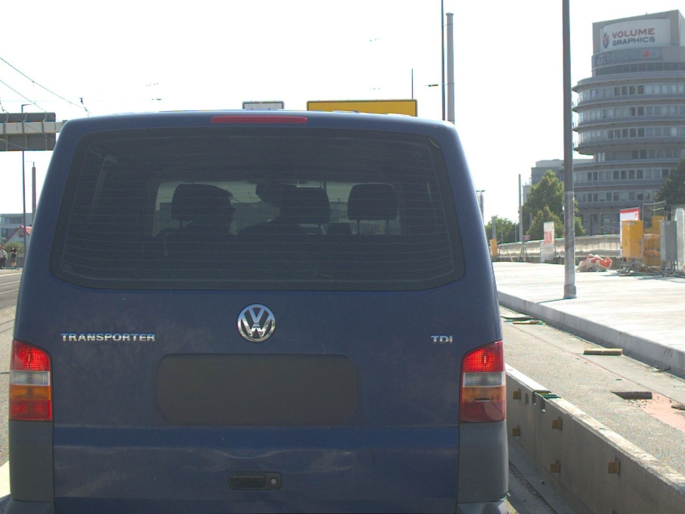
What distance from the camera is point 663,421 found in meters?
12.0

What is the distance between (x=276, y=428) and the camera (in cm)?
493

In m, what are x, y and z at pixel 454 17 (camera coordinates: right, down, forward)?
(4.57, -9.70, 59.87)

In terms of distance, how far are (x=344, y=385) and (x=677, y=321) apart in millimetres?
17261

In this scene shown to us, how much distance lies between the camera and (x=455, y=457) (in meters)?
5.05

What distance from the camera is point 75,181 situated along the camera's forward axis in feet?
16.9

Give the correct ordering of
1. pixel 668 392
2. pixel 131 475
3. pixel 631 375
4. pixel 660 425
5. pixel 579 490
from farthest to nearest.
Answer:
pixel 631 375 > pixel 668 392 > pixel 660 425 > pixel 579 490 > pixel 131 475

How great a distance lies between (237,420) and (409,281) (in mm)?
755

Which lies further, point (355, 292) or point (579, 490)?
point (579, 490)

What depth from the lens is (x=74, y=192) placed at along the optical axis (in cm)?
514

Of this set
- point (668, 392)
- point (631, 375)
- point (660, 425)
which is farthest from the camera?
point (631, 375)

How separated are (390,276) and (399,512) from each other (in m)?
0.81

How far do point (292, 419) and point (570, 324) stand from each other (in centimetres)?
2033

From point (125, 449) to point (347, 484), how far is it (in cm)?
77

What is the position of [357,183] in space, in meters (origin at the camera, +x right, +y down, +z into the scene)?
(0.05, -0.25, 5.05)

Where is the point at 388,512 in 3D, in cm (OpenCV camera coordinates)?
(16, 87, 503)

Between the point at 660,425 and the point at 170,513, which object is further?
the point at 660,425

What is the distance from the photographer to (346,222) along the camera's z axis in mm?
5052

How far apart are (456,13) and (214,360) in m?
56.1

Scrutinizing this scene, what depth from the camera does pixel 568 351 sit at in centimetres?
1878

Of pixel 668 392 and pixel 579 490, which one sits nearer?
pixel 579 490

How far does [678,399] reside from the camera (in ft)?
46.4

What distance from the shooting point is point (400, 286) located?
5.06m
